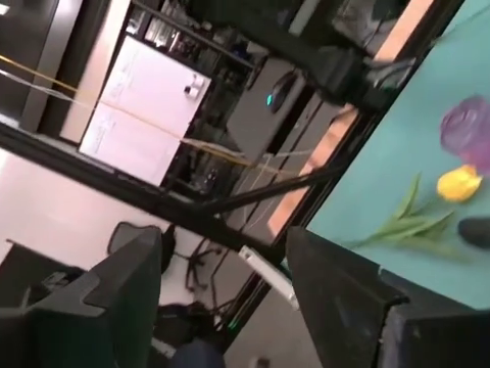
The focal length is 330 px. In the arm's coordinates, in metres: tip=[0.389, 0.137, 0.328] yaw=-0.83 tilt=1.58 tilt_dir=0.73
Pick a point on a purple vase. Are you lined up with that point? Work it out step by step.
Purple vase: pixel (482, 138)
Where the gripper would land, going straight down: right of the image
Offset right in the image ≈ 0.117 m, after correcting for the viewing angle (in raw pixels, the point is left of the landing spot)
Offset up in the image ≈ 0.255 m
Image right, in the arm's axes = (cos(yaw), sin(yaw)) = (cos(-0.83), sin(-0.83)) = (0.675, -0.738)
Image up, in the arm's axes = (-sin(yaw), cos(yaw)) = (0.738, 0.675)
Move = offset right * image right + offset up * image up = 0.117 * (0.675, -0.738) + 0.255 * (0.738, 0.675) = (0.267, 0.086) m
New position = tip + move = (0.389, 0.137) + (0.267, 0.086) = (0.656, 0.223) m
Distance to move = sqrt(0.267^2 + 0.086^2) = 0.281 m
Lined up (within 0.02 m)? 0.281 >= 0.02, so no
